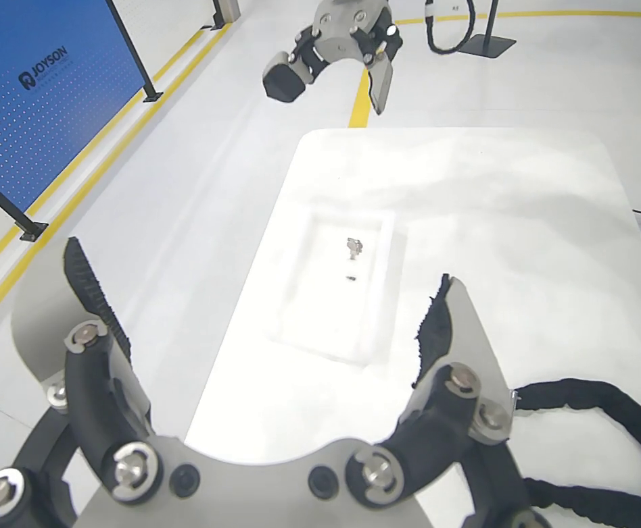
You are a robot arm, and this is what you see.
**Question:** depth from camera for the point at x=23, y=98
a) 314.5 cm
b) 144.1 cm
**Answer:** b) 144.1 cm

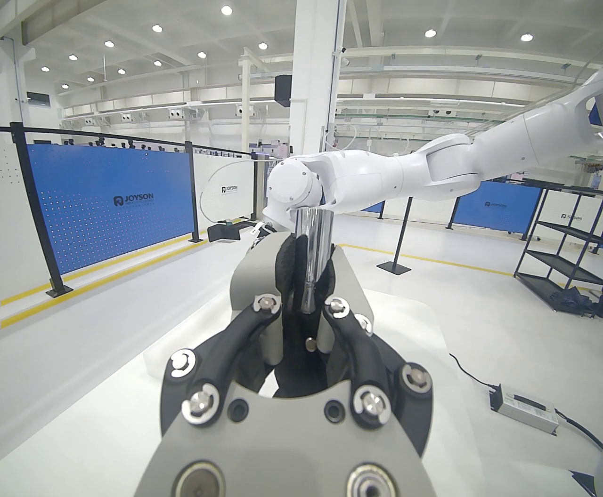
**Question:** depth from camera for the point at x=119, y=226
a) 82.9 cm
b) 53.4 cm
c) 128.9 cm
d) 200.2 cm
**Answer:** d) 200.2 cm

